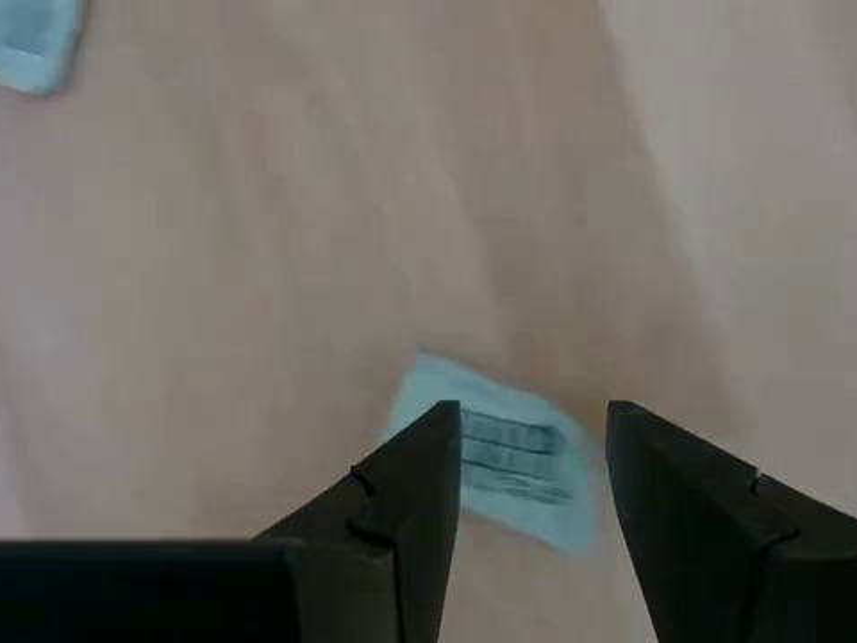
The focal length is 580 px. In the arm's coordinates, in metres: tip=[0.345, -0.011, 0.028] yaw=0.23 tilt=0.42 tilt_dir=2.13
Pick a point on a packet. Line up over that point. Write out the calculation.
Packet: pixel (500, 468)
Where the gripper would land: (537, 402)
Offset right in the picture ≈ -0.009 m
Offset up in the picture ≈ -0.017 m
Picture right, in the arm's axes = (cos(yaw), sin(yaw)) = (cos(0.23), sin(0.23)) = (0.974, 0.228)
Picture up, in the arm's axes = (-sin(yaw), cos(yaw)) = (-0.228, 0.974)
Move = offset right × picture right + offset up × picture up = -0.009 × (0.974, 0.228) + (-0.017) × (-0.228, 0.974) = (-0.005, -0.019) m
Goal = tip + move = (0.345, -0.011) + (-0.005, -0.019) = (0.340, -0.030) m
Distance to move = √((-0.005)² + (-0.019)²) = 0.01965 m
Already lined up (within 0.02 m)? 0.01965 < 0.02, so yes
